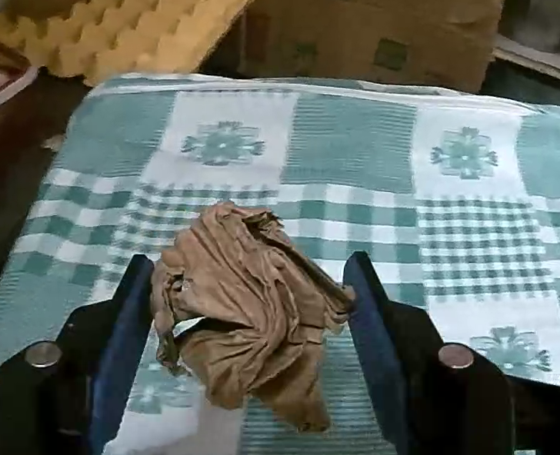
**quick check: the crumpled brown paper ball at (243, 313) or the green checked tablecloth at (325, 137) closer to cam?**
The crumpled brown paper ball

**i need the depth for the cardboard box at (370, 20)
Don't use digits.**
Fifty-nine centimetres

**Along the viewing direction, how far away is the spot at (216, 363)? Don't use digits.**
Nine centimetres

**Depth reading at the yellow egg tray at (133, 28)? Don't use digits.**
Forty-eight centimetres

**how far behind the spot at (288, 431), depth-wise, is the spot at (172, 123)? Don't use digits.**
Twelve centimetres

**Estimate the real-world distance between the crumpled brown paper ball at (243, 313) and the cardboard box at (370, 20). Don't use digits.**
Fifty-nine centimetres

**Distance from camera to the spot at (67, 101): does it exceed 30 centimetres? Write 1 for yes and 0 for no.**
1

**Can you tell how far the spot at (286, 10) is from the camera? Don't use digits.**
Sixty-two centimetres

